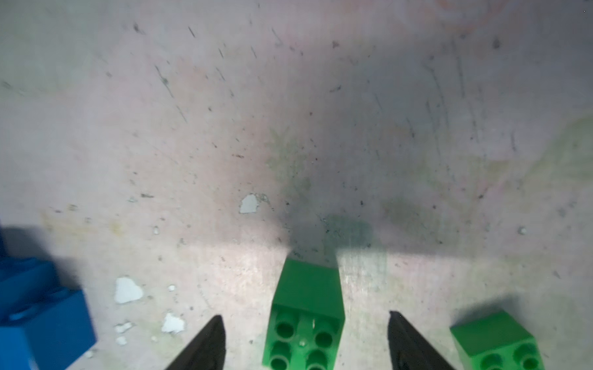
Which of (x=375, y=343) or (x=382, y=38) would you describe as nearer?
(x=382, y=38)

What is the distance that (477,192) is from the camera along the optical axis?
11.1 cm

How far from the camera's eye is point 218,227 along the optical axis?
0.427ft

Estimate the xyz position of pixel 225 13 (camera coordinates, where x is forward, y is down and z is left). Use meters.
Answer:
(0.112, -0.077, 0.034)

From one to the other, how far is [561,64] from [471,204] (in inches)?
2.67

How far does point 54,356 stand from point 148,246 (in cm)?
7.7

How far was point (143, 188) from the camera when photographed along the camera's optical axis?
0.432ft

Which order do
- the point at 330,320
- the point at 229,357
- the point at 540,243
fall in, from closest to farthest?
the point at 330,320, the point at 540,243, the point at 229,357

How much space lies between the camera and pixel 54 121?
0.131m

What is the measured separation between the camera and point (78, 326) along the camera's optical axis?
141 mm

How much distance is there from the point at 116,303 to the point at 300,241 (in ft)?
0.430

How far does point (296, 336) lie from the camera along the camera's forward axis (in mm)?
92

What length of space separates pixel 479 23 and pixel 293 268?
0.140 m

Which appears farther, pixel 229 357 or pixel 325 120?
pixel 229 357

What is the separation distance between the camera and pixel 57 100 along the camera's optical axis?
12.9 centimetres

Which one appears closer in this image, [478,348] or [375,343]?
[478,348]

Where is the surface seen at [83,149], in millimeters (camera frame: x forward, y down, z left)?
(132, -19, 124)

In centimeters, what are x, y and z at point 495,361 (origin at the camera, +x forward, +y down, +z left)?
(10.4, 8.2, -9.9)

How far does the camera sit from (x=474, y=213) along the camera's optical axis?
0.371ft

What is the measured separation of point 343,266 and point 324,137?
0.225ft

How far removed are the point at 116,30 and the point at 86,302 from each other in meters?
0.157

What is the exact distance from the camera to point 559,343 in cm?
11.8

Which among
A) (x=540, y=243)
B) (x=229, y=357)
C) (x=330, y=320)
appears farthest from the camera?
(x=229, y=357)
